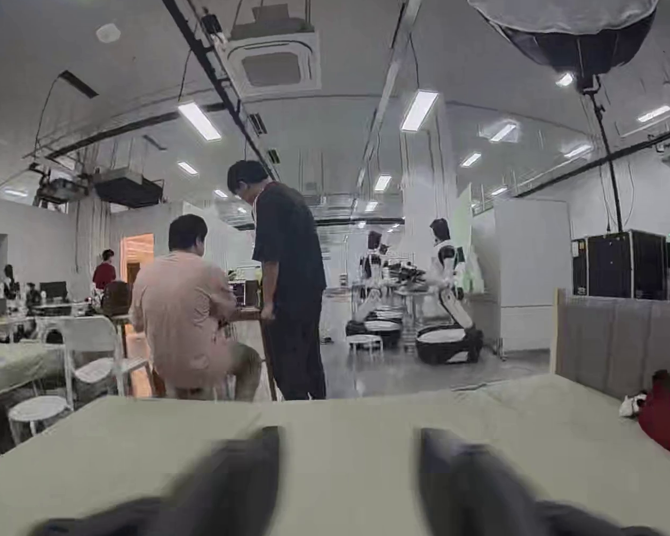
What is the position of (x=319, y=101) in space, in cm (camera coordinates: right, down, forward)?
(-36.6, -376.1, 622.6)

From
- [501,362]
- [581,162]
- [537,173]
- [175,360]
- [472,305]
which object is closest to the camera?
[175,360]

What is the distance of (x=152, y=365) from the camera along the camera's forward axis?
137.3cm

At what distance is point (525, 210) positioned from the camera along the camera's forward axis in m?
2.92

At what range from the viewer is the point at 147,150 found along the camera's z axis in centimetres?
662.9

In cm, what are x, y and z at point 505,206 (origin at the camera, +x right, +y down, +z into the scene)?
(184.3, -71.4, 295.8)

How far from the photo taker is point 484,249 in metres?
3.42

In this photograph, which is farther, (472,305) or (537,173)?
(537,173)

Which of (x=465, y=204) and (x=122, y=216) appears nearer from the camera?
(x=465, y=204)

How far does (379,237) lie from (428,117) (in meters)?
3.74

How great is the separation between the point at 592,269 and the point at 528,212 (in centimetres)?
174.5

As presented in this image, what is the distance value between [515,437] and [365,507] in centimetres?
46.3

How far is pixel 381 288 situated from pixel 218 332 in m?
2.70

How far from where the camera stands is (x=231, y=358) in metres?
1.54

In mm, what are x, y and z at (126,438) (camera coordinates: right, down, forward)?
(-630, 482, 667)

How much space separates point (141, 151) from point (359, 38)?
5.79 metres

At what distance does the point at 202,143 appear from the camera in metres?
6.95

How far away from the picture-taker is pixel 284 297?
161.9cm

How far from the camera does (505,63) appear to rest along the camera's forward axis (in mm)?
4372

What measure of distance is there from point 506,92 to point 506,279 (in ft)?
16.48

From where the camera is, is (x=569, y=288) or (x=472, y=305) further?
(x=472, y=305)

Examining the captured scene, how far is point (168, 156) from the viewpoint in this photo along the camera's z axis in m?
7.24

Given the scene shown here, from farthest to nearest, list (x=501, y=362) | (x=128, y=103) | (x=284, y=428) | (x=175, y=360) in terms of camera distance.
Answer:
(x=128, y=103) > (x=501, y=362) > (x=175, y=360) > (x=284, y=428)
